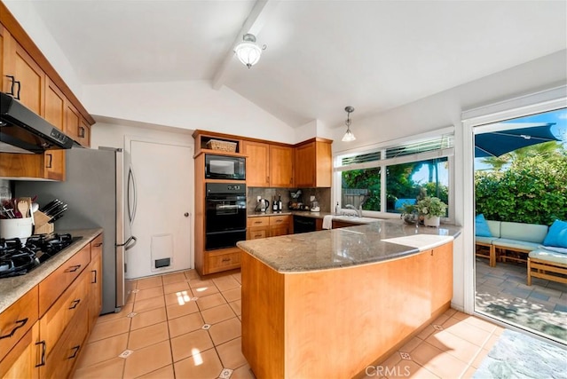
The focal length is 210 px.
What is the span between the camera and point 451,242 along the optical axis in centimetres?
228

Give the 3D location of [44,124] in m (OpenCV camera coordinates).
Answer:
(-1.34, -0.36, 1.19)

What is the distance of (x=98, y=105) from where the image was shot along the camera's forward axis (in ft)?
8.79

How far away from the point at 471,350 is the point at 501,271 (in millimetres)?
1612

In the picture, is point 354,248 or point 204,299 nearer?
point 354,248

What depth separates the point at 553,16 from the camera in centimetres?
162

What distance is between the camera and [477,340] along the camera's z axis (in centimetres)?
190

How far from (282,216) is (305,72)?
7.69ft

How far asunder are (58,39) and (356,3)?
262cm

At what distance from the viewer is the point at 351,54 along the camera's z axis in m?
2.36

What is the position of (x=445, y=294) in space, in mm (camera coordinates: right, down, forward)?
(1691, 1090, 2216)

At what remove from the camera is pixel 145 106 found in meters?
2.96

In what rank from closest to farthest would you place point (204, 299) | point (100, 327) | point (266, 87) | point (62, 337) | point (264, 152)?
point (62, 337), point (100, 327), point (204, 299), point (266, 87), point (264, 152)

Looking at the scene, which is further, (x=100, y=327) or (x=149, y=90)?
(x=149, y=90)

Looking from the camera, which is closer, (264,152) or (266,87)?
(266,87)

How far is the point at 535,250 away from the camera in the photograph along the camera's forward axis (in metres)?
2.42

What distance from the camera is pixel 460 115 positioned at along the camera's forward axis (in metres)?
2.38

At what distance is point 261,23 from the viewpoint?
6.78 feet

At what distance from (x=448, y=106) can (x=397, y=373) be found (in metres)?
2.73

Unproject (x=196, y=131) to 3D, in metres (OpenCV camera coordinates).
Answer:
(-1.36, -0.90, 3.31)

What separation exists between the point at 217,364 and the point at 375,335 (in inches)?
47.2

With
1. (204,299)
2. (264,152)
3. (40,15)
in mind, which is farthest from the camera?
(264,152)

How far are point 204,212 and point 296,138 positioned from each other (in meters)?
2.32
